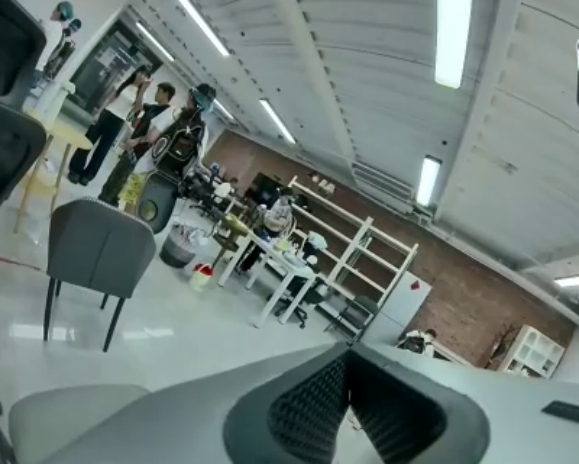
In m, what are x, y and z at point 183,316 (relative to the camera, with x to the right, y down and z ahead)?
(-0.927, 0.698, 1.795)

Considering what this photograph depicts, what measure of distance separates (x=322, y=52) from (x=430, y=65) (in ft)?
4.513

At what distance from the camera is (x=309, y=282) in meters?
2.668

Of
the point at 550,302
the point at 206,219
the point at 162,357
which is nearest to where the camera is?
the point at 162,357

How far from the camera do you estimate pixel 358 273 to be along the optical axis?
12.892 ft

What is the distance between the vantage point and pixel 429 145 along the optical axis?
7.778ft

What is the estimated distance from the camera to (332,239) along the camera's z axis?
14.819 ft

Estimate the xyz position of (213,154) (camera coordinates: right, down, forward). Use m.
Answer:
(-2.158, -2.122, 6.057)

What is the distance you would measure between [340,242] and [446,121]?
9.975ft

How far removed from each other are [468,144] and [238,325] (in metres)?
3.027

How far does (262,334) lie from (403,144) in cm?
311.7

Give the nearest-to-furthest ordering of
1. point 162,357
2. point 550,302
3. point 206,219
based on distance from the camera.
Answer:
point 162,357 → point 550,302 → point 206,219

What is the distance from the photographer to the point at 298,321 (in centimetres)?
310.2

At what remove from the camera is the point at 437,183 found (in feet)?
9.388

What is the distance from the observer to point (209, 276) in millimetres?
2309

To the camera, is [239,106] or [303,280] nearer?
[303,280]

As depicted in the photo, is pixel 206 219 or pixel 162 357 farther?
pixel 206 219

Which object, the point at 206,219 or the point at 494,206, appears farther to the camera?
the point at 206,219

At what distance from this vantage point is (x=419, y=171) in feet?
10.086

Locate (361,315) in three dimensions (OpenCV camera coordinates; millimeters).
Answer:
(1221, 1497, 3572)

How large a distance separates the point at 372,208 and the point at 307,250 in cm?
239.0

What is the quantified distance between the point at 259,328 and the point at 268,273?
6.981 feet

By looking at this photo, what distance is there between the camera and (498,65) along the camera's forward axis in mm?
844
